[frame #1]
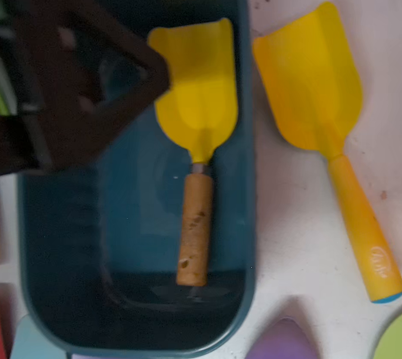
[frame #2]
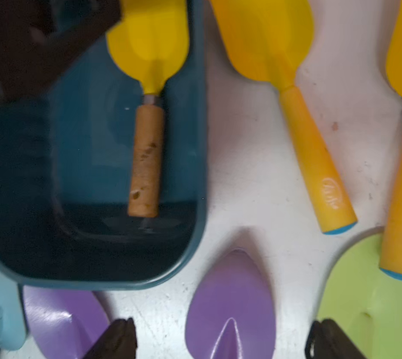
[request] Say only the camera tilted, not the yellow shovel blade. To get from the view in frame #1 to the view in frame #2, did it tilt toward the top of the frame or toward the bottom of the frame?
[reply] Toward the bottom of the frame
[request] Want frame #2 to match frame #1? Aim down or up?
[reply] Up
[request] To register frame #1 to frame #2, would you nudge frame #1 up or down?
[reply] Up
